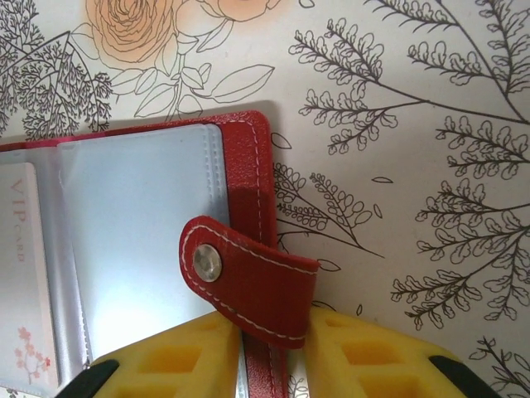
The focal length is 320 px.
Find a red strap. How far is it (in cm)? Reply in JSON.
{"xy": [263, 288], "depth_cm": 7.5}
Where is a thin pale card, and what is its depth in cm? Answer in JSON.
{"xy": [28, 364], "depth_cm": 12.6}
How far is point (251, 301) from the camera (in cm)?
7.7
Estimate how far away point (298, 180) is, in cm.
9.0
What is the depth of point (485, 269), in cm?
7.6
